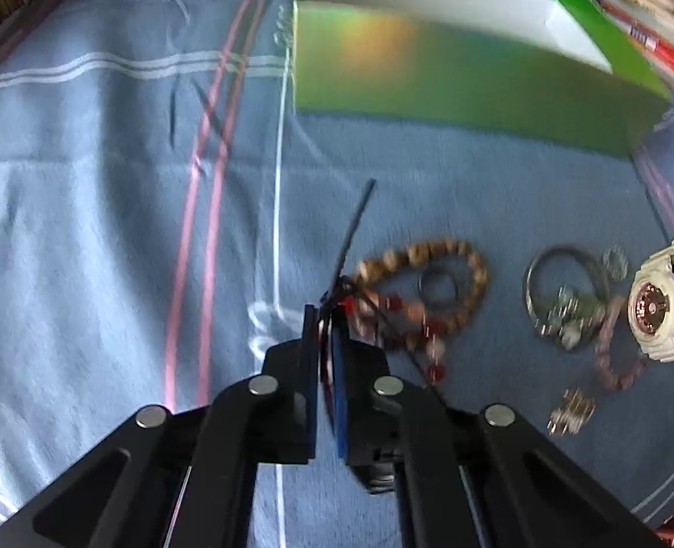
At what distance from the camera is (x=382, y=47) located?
0.492ft

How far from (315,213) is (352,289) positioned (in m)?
0.047

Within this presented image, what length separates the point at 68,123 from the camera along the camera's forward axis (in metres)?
0.181

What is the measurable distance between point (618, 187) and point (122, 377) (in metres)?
0.332

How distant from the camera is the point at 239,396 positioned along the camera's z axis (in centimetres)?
7.4

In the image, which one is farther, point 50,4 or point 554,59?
point 50,4

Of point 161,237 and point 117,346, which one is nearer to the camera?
point 117,346

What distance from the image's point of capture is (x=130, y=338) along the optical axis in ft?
0.462

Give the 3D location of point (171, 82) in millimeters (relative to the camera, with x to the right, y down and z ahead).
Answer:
(-112, -126, 199)

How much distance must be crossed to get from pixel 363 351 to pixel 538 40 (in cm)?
36.5

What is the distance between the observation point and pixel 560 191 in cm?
19.6

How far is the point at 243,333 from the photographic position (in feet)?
0.488

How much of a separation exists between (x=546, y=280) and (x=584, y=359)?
0.050 metres

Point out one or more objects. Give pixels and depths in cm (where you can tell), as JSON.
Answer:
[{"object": "black watch", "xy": [351, 233], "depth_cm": 17.0}, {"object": "small ring", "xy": [616, 261]}, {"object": "open green box", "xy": [462, 81], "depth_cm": 16.7}, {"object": "brown bead bracelet", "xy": [439, 285]}]

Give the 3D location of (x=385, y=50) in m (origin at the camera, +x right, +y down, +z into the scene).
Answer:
(0.025, -0.109, 0.151)

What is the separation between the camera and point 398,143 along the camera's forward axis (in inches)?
7.69

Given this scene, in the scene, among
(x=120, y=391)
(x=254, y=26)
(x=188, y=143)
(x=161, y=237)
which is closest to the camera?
(x=120, y=391)

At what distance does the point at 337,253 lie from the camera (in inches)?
6.58
